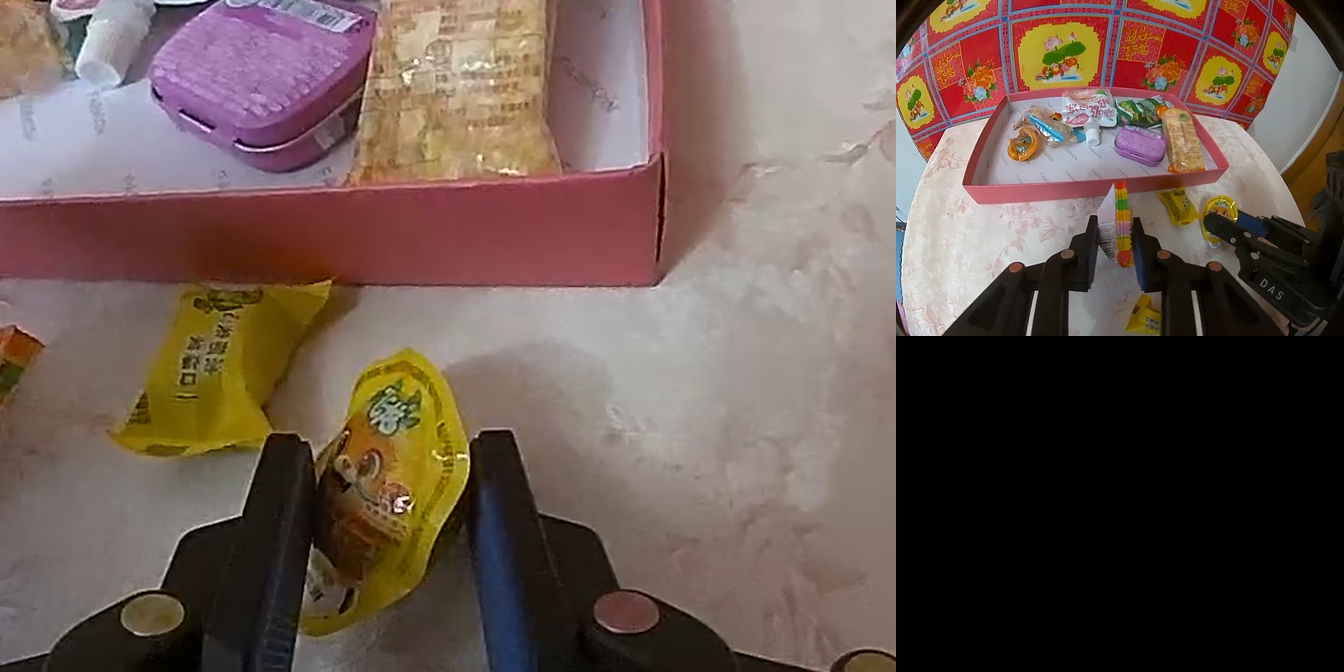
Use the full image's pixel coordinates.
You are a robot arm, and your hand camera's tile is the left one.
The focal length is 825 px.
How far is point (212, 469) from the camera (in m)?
0.143
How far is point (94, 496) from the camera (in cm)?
14.5
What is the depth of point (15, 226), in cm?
16.4
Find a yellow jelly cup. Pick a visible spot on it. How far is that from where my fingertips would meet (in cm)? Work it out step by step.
Where the fingertips would meet: pixel (403, 470), depth ≈ 12.9 cm
Yellow jelly cup: pixel (394, 486), depth ≈ 10.9 cm
Ahead = object depth - fingertip depth = 10.9 - 12.9 = -2.0 cm
Right of the fingertips ≈ -0.1 cm
Down from the fingertips ≈ -0.4 cm
Distance = √(ahead² + right² + down²) = √((-2.0)² + (-0.1)² + (-0.4)²) = 2.0 cm
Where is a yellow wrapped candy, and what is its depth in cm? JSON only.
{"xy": [220, 372], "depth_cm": 13.5}
